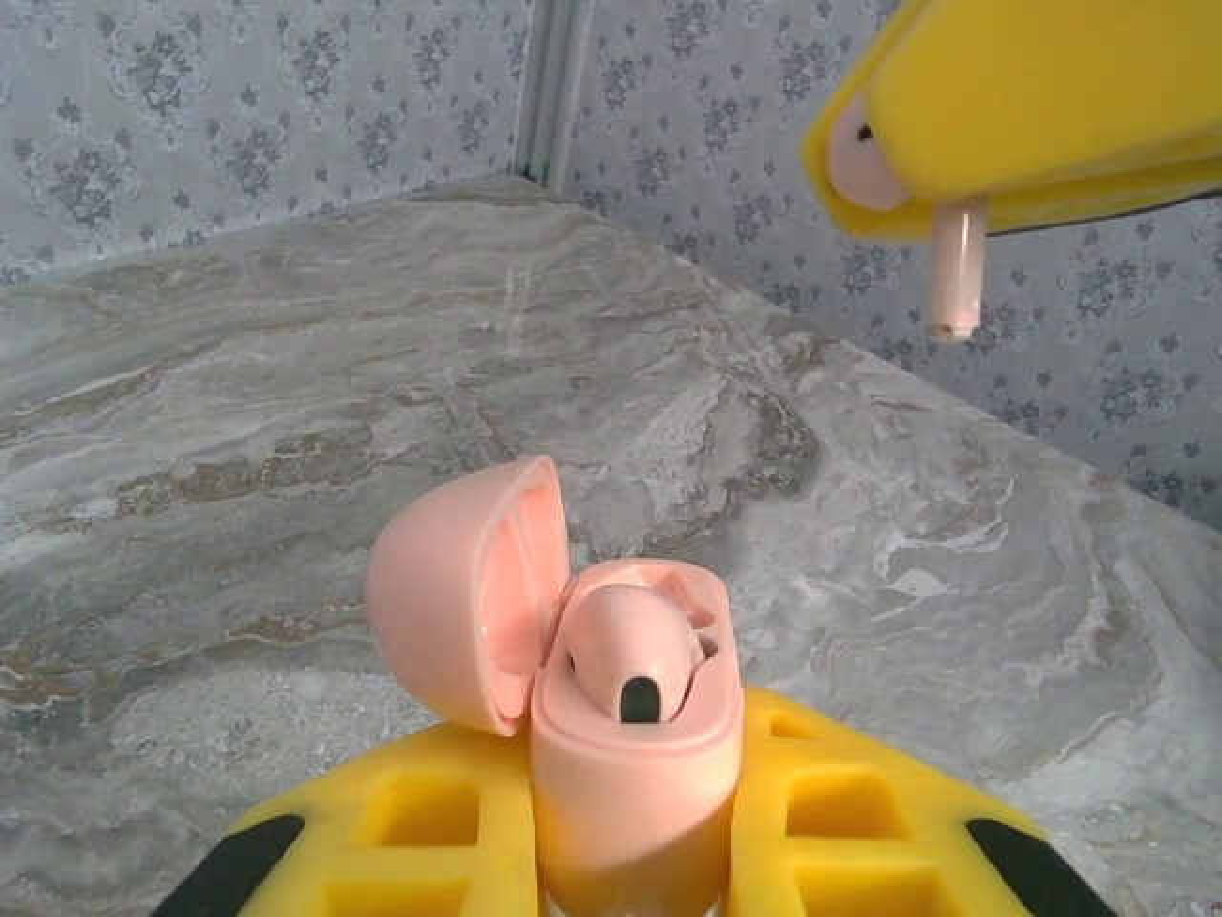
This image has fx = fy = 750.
Operator: Estimate where the lid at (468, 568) is relative to the camera in 3D, returning x, y, z in millimeters with axes x right, y down, z forward.
Robot: -11, 9, 62
